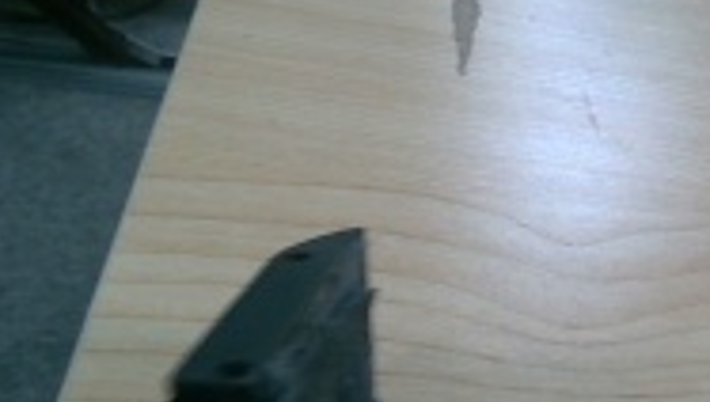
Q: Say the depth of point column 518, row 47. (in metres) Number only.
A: 0.245
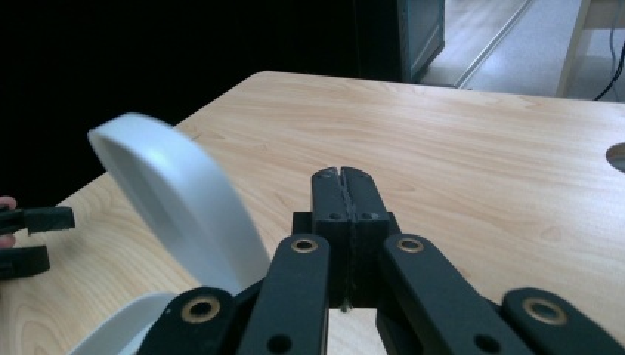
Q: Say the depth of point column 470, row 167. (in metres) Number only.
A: 0.294
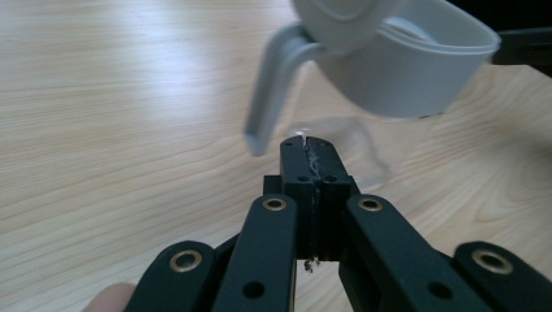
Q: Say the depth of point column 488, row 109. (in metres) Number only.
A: 0.306
